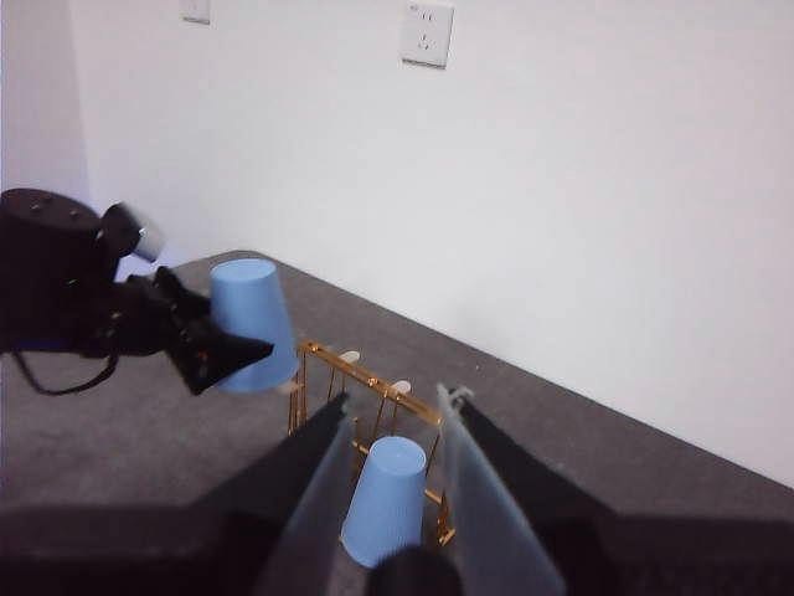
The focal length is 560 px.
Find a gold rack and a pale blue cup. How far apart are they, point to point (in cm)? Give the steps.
Gold rack: pixel (401, 400), depth ≈ 58.1 cm
Pale blue cup: pixel (249, 309), depth ≈ 44.4 cm
Gap across the image ≈ 15.4 cm
Depth gap = 58.1 − 44.4 = 13.7 cm
Total distance = √(gap across the image² + depth gap²) = √(15.4² + 13.7²) = 20.6 cm
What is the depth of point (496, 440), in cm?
10.4
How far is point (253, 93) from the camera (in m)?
1.10
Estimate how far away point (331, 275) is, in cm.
116.4
